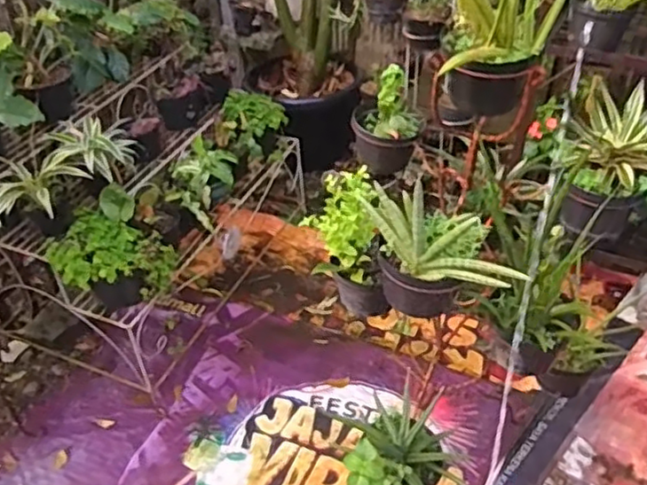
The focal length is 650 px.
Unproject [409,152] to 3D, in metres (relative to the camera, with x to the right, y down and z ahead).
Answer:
(0.192, -0.203, 1.484)

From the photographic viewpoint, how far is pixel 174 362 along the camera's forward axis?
1.918 meters

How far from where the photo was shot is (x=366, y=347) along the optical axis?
2083mm

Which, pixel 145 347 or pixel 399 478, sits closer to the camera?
pixel 399 478

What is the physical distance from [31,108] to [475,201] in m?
1.091

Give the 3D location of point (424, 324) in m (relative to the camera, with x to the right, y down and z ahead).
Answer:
(0.309, 0.254, 2.029)

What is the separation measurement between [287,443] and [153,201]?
78.3 cm

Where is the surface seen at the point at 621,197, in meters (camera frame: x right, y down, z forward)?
(0.548, -0.083, 1.226)

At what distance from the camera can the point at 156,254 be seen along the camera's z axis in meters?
1.639

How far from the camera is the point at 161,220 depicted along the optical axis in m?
1.792

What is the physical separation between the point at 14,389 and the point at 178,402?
531 mm

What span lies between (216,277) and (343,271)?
1.114 metres

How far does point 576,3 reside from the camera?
169.6cm

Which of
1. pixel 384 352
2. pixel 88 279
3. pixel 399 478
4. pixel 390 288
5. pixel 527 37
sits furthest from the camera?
pixel 384 352

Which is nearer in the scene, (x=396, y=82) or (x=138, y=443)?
(x=396, y=82)

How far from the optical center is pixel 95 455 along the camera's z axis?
181.5 centimetres

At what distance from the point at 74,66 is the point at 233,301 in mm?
944

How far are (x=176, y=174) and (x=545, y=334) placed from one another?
1176mm

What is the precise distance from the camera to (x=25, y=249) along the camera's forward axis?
1751 mm

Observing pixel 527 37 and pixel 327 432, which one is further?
pixel 327 432

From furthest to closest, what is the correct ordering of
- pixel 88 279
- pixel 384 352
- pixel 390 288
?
pixel 384 352 → pixel 88 279 → pixel 390 288

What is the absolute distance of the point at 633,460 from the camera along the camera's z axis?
1.791 m

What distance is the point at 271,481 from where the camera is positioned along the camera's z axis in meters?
1.750
